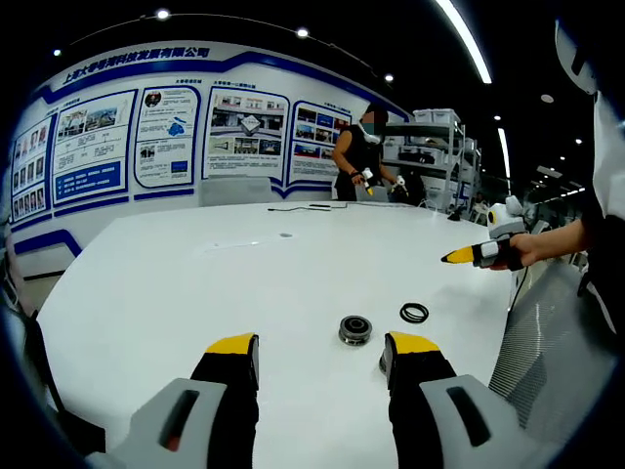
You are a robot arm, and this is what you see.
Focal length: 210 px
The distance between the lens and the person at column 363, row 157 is 158 centimeters.
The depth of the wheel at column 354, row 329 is 23 centimeters.
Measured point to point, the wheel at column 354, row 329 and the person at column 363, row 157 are 159 centimeters apart.
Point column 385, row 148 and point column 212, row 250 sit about 287 centimeters from each other.
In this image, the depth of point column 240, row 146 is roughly 192 centimeters.
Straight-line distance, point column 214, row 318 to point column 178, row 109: 214 centimeters.
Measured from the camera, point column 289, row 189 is 247 centimeters away.
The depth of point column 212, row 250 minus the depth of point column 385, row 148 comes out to -221 centimeters.
